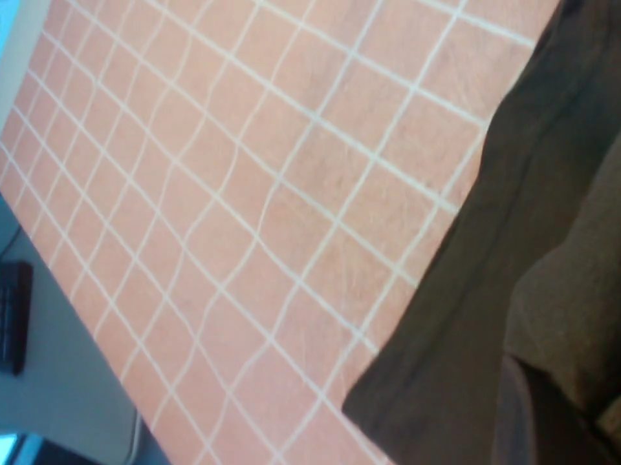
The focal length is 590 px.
Prompt: Need depth of pixel column 554, row 281 from the camera.
Response: About 115 millimeters from the camera.

Prompt: What depth does the camera see pixel column 583, row 97 at?
Response: Looks like 251 millimeters.

Prompt: Give me the range from the camera to pixel column 312, row 39.
Response: Somewhere near 373 millimeters.

Prompt: how far away is pixel column 343, row 243 from the camera in this shot
Response: About 330 millimeters from the camera.

